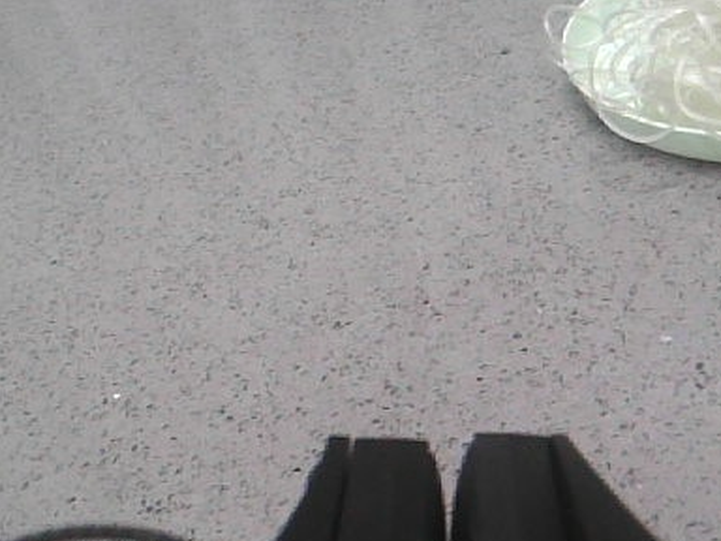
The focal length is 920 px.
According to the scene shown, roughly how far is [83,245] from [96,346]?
0.080m

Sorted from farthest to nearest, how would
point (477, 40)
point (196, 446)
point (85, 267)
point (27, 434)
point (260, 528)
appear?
point (477, 40)
point (85, 267)
point (27, 434)
point (196, 446)
point (260, 528)

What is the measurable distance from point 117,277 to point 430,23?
0.786 feet

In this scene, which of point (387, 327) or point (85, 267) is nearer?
point (387, 327)

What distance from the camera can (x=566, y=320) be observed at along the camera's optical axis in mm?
315

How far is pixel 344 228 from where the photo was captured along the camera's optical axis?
15.56 inches

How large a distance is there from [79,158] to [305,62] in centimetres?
13.4

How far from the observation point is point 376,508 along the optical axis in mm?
97

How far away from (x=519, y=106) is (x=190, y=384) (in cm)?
20.4

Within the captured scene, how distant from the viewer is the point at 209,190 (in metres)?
0.451

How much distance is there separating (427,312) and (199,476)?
9.8 cm

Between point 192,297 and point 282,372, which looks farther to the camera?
point 192,297

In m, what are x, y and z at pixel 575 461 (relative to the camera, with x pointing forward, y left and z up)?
(0.104, -0.025, -0.022)

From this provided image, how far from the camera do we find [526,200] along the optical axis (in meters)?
0.376

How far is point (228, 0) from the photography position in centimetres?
64.4

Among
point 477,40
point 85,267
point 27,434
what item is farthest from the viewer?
point 477,40

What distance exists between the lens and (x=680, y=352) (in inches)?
11.40

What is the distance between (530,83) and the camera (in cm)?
45.1

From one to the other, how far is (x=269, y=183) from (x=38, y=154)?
162 millimetres

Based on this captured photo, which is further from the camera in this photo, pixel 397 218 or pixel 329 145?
pixel 329 145

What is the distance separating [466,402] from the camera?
11.75 inches

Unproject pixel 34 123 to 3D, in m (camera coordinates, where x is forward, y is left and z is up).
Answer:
(0.566, 0.190, 0.086)

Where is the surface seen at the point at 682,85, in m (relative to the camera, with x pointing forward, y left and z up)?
(0.340, -0.121, 0.070)
